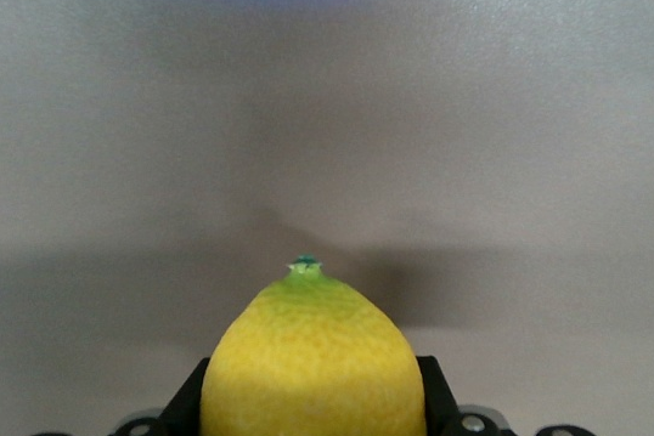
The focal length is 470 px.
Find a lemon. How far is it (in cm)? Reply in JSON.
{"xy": [314, 385], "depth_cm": 10.5}
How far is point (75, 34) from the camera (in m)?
0.15
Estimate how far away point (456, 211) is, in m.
0.17
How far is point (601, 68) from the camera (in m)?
0.15
